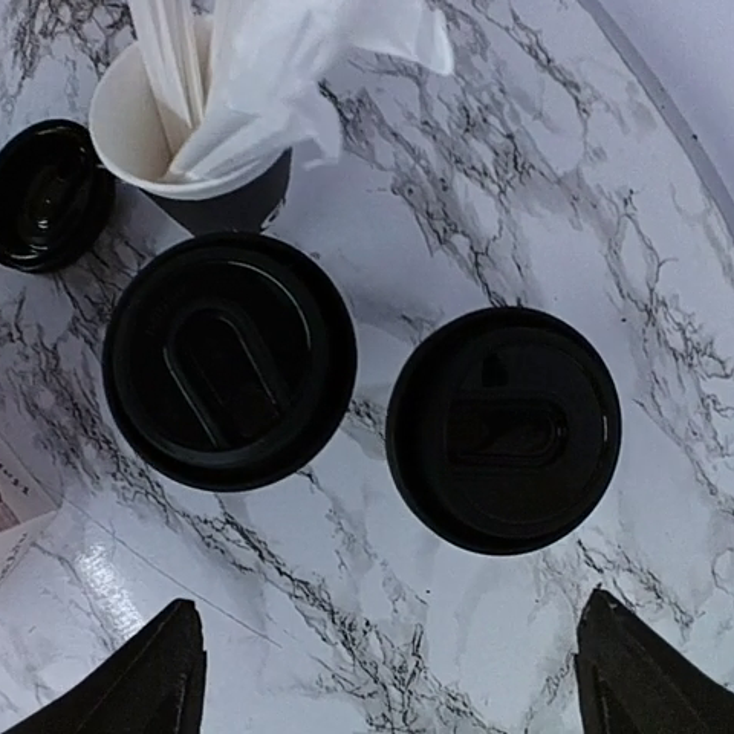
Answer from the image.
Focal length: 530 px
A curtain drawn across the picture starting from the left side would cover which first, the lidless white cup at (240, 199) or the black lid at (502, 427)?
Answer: The lidless white cup.
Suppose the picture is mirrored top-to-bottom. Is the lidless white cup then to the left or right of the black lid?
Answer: Left.
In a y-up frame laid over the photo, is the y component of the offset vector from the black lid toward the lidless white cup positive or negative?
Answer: Positive.
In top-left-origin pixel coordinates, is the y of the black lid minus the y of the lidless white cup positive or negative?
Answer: Positive.
